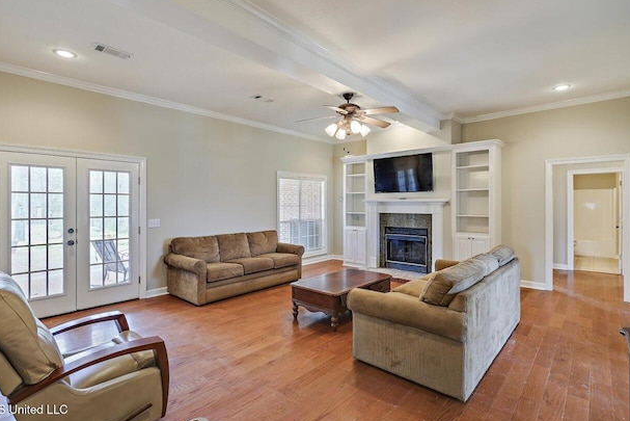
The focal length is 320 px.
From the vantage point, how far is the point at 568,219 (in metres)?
7.01

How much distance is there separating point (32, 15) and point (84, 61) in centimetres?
93

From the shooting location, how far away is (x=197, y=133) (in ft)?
17.9

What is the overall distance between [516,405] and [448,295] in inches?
35.5

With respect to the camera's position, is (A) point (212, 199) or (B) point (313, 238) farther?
(B) point (313, 238)

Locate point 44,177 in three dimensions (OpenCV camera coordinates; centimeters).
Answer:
(-339, -42, 400)

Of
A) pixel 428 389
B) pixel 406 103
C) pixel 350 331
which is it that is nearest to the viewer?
pixel 428 389

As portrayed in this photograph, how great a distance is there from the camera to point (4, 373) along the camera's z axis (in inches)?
62.5

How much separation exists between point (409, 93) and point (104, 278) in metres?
5.05

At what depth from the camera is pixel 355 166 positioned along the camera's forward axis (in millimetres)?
7638

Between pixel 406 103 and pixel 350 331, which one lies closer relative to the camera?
pixel 350 331

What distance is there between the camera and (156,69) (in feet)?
12.5

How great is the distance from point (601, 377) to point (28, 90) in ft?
21.5

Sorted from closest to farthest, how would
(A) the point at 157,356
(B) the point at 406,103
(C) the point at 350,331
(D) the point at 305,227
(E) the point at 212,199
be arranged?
(A) the point at 157,356
(C) the point at 350,331
(B) the point at 406,103
(E) the point at 212,199
(D) the point at 305,227

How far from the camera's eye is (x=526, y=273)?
18.3 feet

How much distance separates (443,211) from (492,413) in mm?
4108

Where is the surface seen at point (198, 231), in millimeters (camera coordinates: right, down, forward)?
(-1995, 354, 5525)

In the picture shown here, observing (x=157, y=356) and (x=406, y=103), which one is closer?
(x=157, y=356)

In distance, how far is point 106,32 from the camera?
9.77 feet

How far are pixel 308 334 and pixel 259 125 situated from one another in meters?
4.26

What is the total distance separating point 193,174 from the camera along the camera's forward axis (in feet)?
17.8

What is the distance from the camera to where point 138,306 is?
4.53 metres

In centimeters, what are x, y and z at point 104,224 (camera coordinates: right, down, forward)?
(-296, 19, 450)
